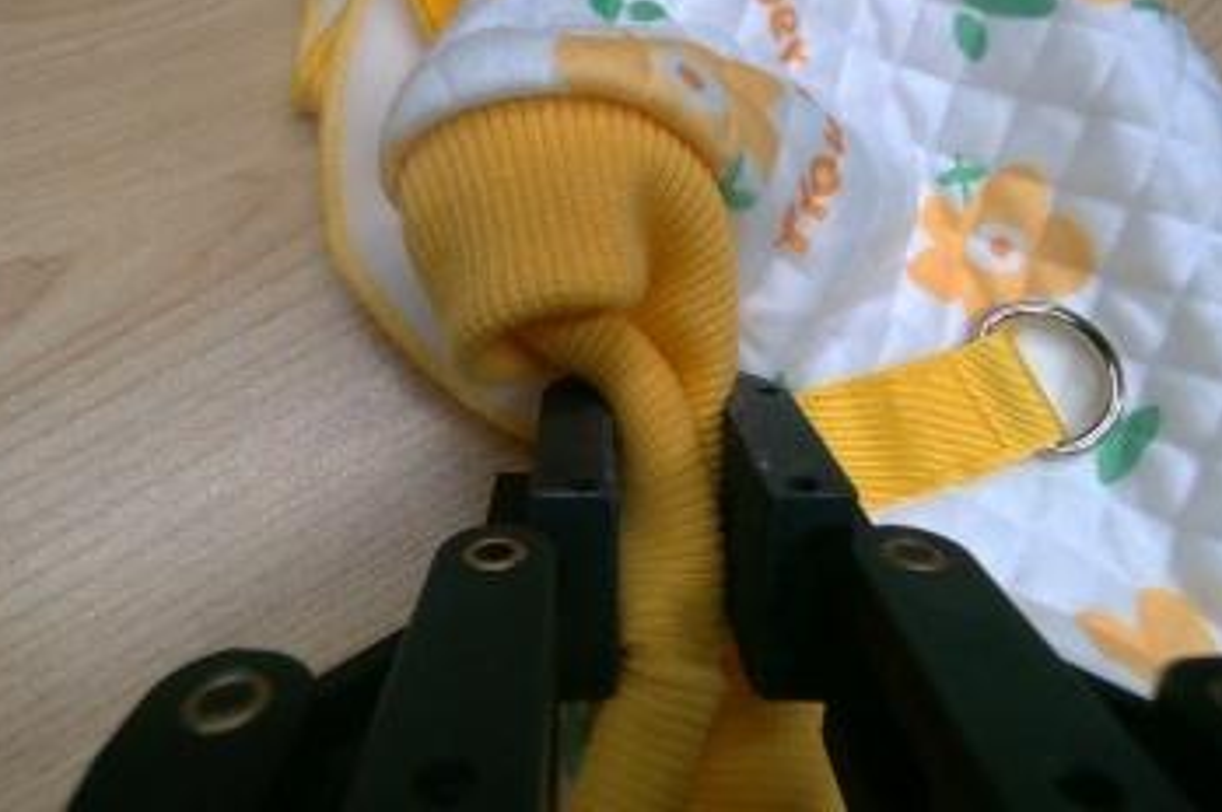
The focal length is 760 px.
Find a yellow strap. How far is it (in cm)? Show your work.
Position in the image: (933, 421)
Opposite edges: (915, 362), (952, 482)
Span in the image = √((952 − 915)² + (482 − 362)²) = 126 px
Actual span ≈ 1.8 cm
Depth = focal length × actual span / span in the image = 760 × 1.8 / 126 = 10.9 cm
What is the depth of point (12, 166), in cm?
11.9
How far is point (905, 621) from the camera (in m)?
0.06
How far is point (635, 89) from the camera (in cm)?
7.9
